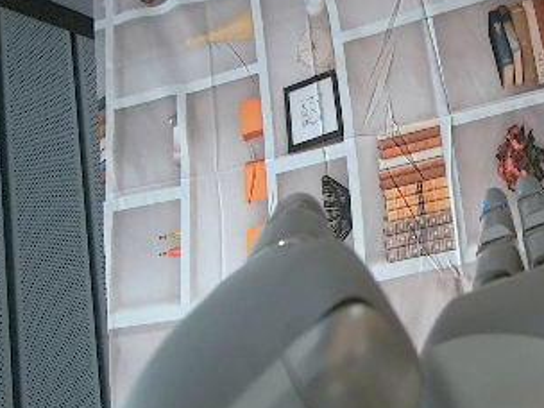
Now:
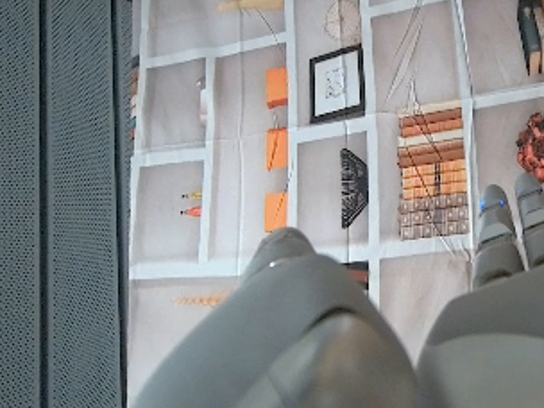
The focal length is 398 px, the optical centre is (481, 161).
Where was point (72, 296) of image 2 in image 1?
[47, 350]
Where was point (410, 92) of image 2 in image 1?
[388, 113]
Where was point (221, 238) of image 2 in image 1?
[203, 278]
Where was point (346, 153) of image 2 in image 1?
[327, 179]
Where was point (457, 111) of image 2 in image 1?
[435, 129]
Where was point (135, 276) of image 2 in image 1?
[114, 324]
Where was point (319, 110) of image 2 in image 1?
[297, 138]
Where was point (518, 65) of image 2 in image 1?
[492, 79]
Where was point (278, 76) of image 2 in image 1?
[252, 107]
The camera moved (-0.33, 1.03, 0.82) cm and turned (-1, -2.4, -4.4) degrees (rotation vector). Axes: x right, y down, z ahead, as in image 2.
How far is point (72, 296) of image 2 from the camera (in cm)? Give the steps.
In image 1: (47, 350)
Lens distortion: small, but non-square pixels can throw off triangulation
Depth: about 110.3 cm
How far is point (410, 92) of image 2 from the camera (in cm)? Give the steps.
In image 1: (388, 113)
Lens distortion: small, but non-square pixels can throw off triangulation
Depth: about 62.4 cm
